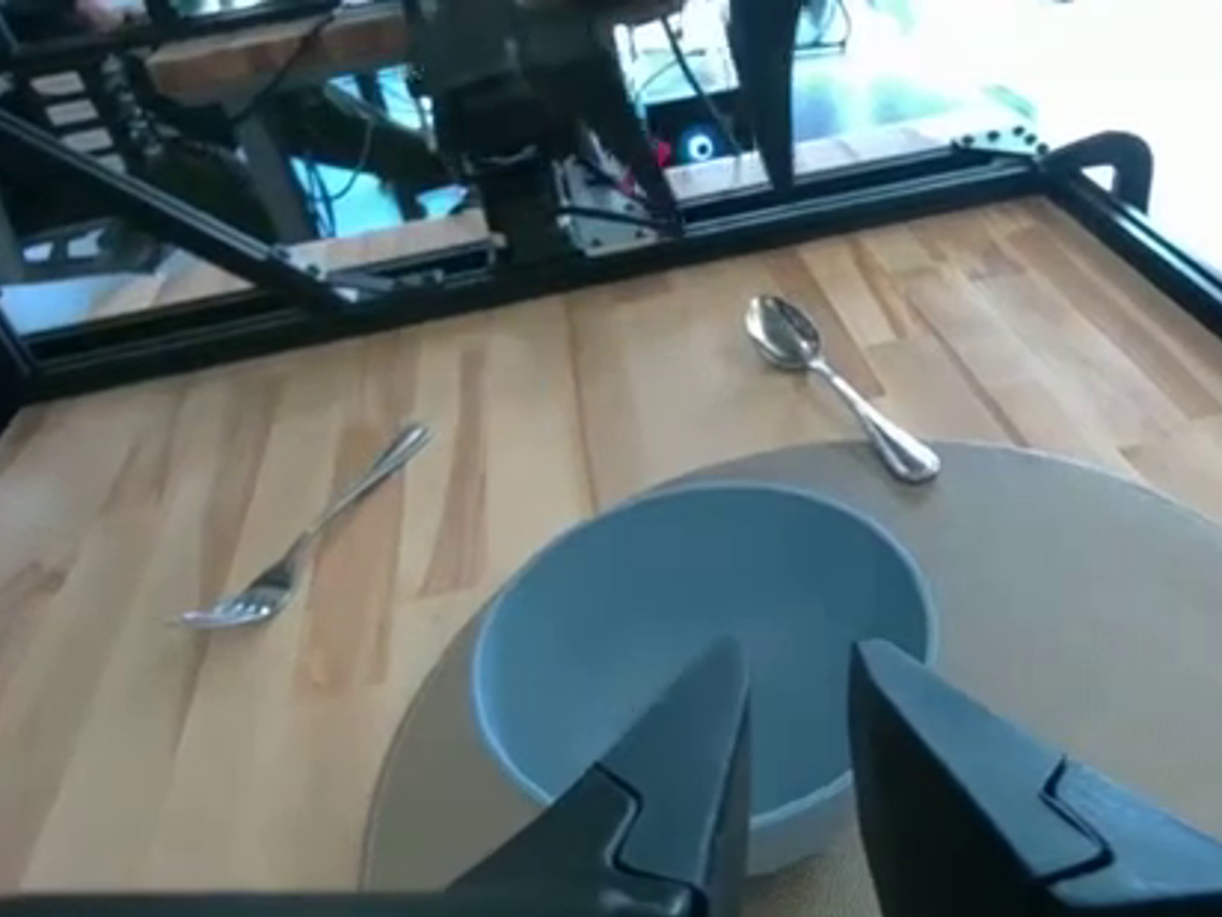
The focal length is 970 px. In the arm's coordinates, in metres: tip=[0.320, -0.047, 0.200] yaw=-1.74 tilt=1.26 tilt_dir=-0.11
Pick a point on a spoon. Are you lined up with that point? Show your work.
Spoon: pixel (840, 387)
Where the gripper would land if lowered vertically: below the picture
Offset right in the picture ~ 0.018 m
Offset up in the picture ~ 0.380 m
Picture right, in the arm's axes = (cos(yaw), sin(yaw)) = (cos(-1.74), sin(-1.74)) = (-0.168, -0.986)
Picture up, in the arm's axes = (-sin(yaw), cos(yaw)) = (0.986, -0.168)
Move = offset right * picture right + offset up * picture up = 0.018 * (-0.168, -0.986) + 0.380 * (0.986, -0.168) = (0.372, -0.082) m
New position = tip + move = (0.320, -0.047) + (0.372, -0.082) = (0.692, -0.129) m
Length of the move = sqrt(0.372**2 + (-0.082)**2) = 0.381 m
Lined up (within 0.02 m)? 0.381 >= 0.02, so no
